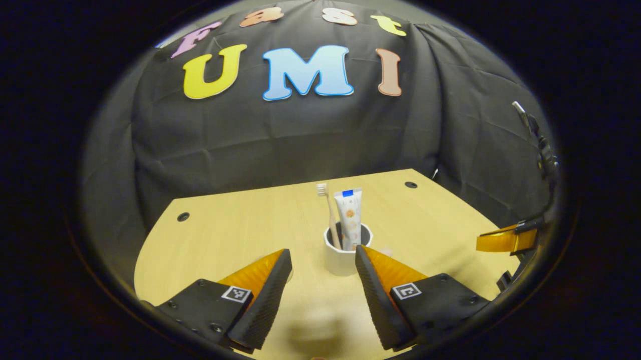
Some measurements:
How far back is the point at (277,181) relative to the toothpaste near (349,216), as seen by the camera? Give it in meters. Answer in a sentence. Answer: Depth difference is 0.547 m.
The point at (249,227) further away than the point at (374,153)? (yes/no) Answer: No
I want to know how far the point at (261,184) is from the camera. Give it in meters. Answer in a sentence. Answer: That's 0.764 m.
